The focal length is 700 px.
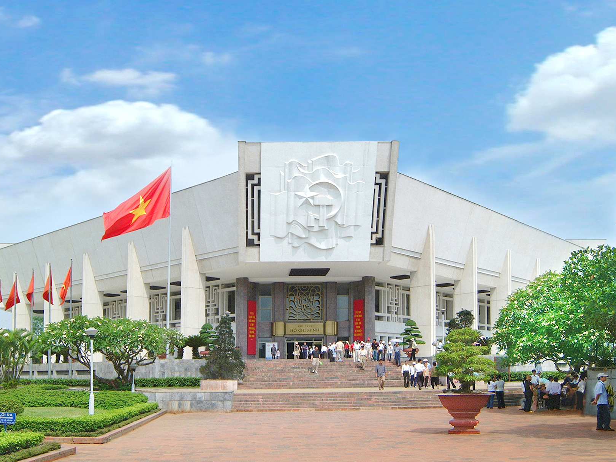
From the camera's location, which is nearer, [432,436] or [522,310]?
[432,436]

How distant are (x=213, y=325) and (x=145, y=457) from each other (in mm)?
30568

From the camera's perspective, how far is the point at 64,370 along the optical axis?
36.0m

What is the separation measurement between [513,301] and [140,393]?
592 inches

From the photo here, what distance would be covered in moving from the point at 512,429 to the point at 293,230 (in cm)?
1971

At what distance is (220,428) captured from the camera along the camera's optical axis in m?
17.5

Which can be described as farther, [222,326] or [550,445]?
[222,326]

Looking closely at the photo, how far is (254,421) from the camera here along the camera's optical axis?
19.4 metres

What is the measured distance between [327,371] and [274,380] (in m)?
3.19

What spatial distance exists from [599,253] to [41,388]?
20671 mm

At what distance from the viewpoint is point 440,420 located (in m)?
19.2

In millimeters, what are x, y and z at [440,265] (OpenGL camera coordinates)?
(7528, -1939, -39952)

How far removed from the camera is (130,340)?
2561 cm

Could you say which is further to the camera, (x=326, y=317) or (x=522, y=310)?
(x=326, y=317)

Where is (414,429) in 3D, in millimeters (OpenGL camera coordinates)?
(2558, -4772, -16853)

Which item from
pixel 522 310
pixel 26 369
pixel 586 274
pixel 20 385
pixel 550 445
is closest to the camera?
pixel 550 445

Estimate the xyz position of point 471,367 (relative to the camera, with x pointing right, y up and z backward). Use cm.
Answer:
(359, -300, -1542)

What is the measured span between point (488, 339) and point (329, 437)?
1978 centimetres

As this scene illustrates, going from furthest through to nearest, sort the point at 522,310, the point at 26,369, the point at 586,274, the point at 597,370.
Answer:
the point at 26,369 → the point at 522,310 → the point at 597,370 → the point at 586,274

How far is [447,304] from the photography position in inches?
1967

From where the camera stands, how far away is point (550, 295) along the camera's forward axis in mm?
25472

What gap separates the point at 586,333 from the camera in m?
21.4

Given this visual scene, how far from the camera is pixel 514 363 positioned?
79.4 feet
